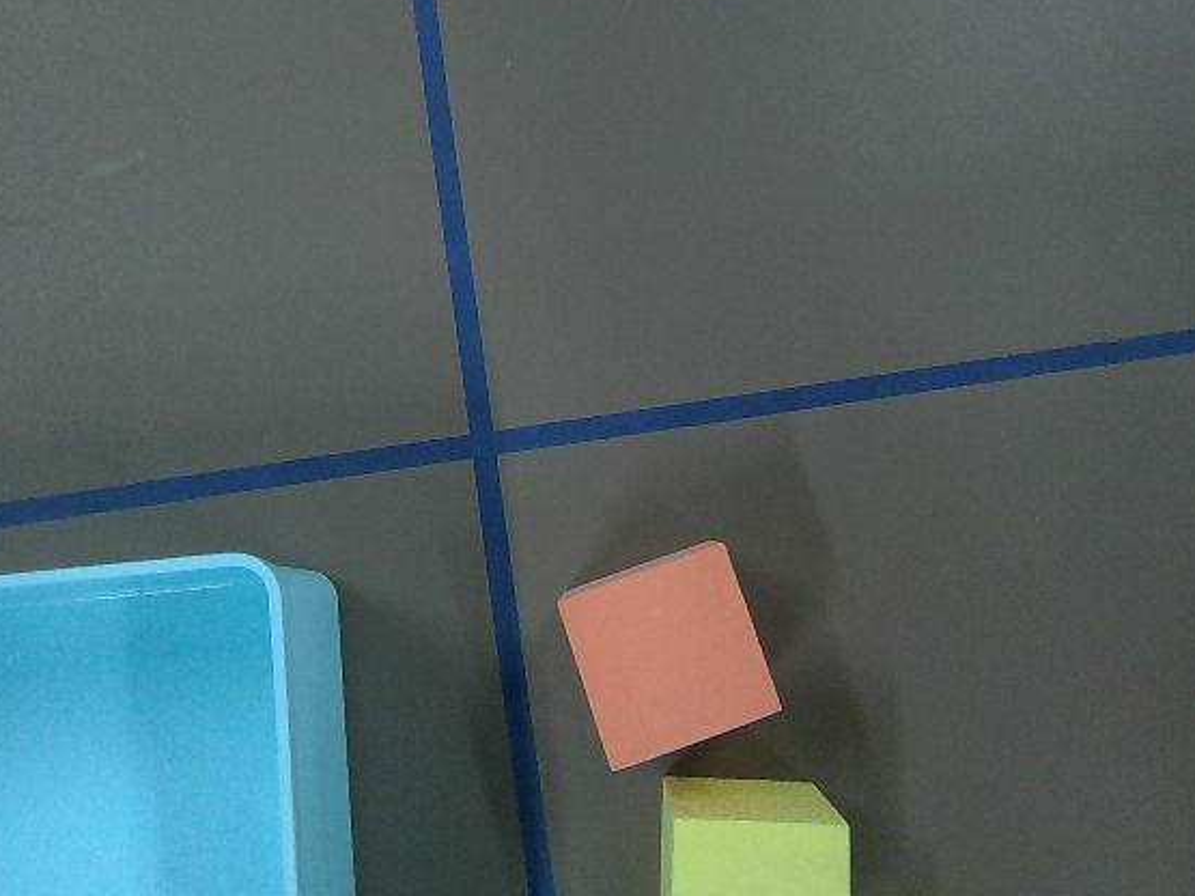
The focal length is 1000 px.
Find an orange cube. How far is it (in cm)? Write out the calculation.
Pixel: (659, 632)
Opposite edges: (637, 568), (697, 741)
Span in the image = √((697 - 637)² + (741 - 568)²) = 183 px
Physical span ≈ 6.2 cm
Depth = focal length × physical span / span in the image = 1000 × 6.2 / 183 = 33.9 cm
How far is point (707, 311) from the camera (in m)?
0.426
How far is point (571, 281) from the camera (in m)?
0.428
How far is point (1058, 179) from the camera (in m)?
0.434
